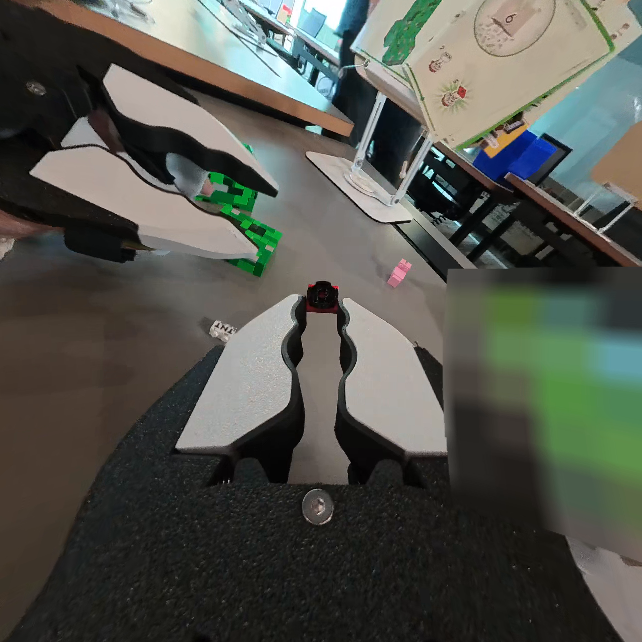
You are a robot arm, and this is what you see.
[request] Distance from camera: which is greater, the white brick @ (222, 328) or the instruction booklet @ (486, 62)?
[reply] The instruction booklet
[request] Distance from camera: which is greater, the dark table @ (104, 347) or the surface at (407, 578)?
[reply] The dark table @ (104, 347)
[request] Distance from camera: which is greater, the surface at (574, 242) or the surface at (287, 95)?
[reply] The surface at (574, 242)
